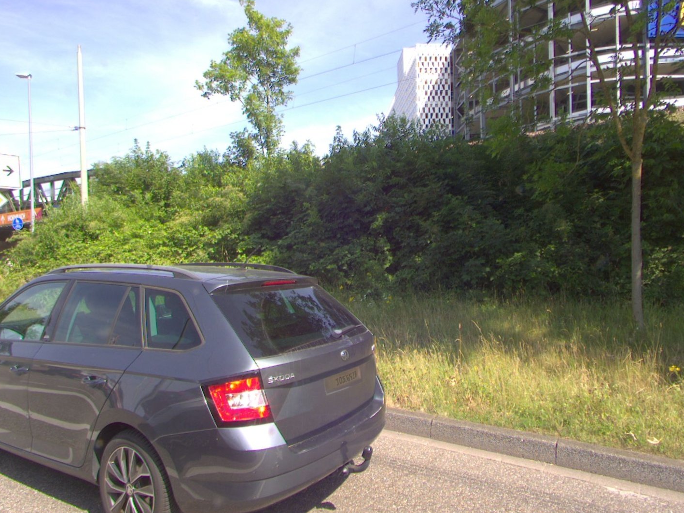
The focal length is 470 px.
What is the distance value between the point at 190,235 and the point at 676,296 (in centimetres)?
1156

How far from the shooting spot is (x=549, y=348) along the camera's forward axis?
6696mm

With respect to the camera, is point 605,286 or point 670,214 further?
point 670,214

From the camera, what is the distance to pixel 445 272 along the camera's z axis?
10.2m

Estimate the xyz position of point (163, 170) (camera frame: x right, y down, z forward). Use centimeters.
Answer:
(-926, -430, 2458)

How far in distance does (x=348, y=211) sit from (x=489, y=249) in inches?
133

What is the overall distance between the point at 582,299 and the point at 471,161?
5.97 metres

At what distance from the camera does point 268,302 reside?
9.10 ft

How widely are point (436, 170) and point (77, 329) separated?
35.7 feet

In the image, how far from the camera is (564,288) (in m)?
9.38

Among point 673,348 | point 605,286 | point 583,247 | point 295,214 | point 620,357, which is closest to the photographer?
point 620,357

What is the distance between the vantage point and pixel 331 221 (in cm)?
1201

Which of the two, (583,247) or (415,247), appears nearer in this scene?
(583,247)

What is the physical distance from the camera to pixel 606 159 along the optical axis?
41.0 ft

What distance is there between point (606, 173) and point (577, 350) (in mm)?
7822

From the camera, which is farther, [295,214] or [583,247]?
[295,214]

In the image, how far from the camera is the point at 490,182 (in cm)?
1370

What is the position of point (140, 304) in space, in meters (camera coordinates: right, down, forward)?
(-1.14, 0.26, 2.67)

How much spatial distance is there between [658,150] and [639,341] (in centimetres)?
664

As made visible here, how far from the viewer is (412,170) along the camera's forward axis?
13.2 m

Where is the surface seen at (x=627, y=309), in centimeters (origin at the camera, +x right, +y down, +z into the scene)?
(499, 89, 827)

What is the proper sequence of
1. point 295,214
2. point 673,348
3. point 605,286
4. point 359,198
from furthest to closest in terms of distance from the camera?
point 295,214 → point 359,198 → point 605,286 → point 673,348

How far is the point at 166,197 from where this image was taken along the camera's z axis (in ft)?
74.7
